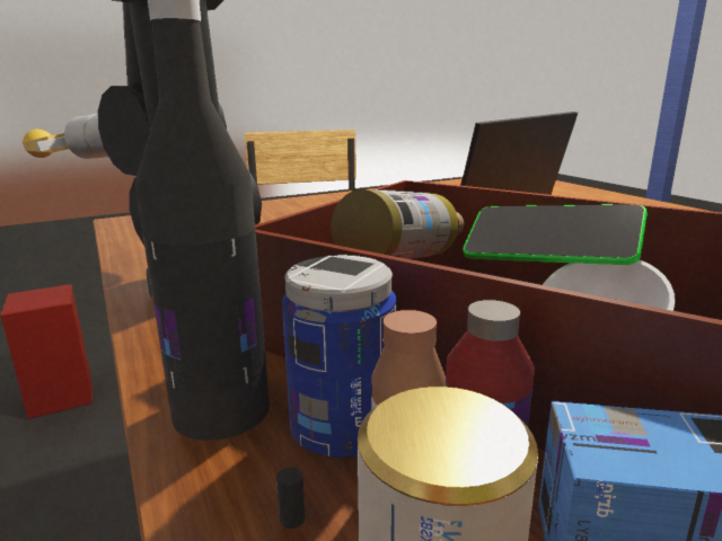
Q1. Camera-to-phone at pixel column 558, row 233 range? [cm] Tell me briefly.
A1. That's 48.6 centimetres.

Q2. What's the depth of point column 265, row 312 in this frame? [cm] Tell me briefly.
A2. It's about 50.4 centimetres away.

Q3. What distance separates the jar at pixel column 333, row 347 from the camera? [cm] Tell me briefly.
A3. Roughly 33.5 centimetres.

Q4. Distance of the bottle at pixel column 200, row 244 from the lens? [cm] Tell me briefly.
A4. It's 34.1 centimetres away.

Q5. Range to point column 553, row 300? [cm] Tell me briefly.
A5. Its depth is about 34.0 centimetres.

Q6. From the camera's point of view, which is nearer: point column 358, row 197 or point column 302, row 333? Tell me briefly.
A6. Point column 302, row 333 is the nearer one.

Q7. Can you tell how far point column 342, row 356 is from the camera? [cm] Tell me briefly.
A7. 33.7 centimetres from the camera.

